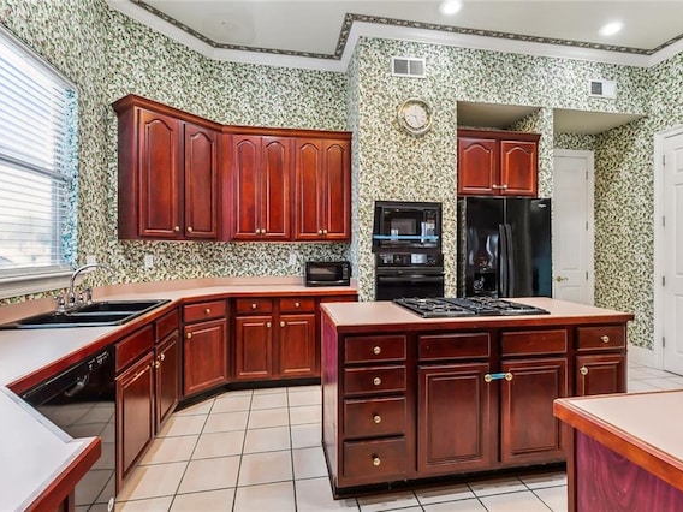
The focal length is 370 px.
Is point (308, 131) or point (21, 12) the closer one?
point (21, 12)

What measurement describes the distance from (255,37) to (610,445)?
420 cm

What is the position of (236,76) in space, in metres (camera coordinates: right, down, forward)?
(-1.15, -1.97, 4.02)

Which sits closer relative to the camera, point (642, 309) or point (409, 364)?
point (409, 364)

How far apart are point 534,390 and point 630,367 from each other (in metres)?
3.10

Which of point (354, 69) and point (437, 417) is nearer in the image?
point (437, 417)

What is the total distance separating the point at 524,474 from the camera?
2146 millimetres

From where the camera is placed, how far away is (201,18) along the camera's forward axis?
11.2 feet

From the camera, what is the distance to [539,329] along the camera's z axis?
81.2 inches

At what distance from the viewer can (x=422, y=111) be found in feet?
11.9

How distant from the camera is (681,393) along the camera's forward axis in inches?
41.0

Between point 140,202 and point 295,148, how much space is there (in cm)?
155

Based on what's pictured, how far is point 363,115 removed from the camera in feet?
11.6

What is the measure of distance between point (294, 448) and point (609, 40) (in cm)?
488

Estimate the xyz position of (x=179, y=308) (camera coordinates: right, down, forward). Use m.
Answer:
(-1.29, 0.42, 2.92)

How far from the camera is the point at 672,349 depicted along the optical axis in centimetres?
391

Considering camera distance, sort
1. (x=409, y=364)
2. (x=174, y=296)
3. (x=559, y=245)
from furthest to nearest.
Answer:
(x=559, y=245), (x=174, y=296), (x=409, y=364)

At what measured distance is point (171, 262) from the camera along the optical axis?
3.60m

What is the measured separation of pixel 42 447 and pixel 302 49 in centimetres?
415

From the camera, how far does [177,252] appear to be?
3.65m

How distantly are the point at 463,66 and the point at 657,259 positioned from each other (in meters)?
2.97

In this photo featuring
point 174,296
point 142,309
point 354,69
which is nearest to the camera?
point 142,309

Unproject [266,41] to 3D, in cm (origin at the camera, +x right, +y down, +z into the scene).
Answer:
(-78, -222, 380)
